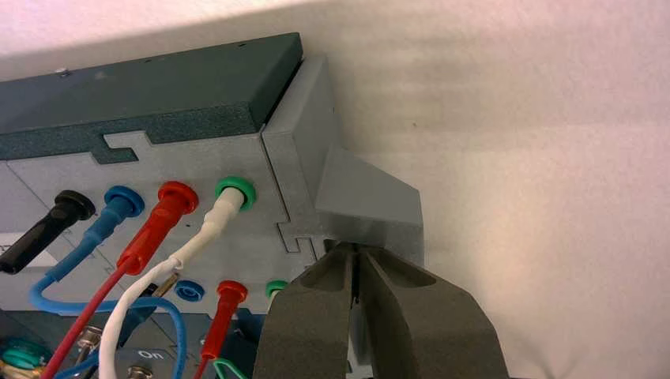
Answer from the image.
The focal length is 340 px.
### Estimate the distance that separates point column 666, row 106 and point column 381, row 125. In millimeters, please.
I get 136 millimeters.

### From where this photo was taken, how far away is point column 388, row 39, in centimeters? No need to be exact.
Close to 16 centimeters.

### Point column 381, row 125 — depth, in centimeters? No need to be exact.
Roughly 19 centimeters.

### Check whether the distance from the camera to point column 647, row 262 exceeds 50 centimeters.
no

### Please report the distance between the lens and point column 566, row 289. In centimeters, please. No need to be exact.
That's 25 centimeters.

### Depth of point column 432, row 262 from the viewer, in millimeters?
Roughly 252 millimeters from the viewpoint.

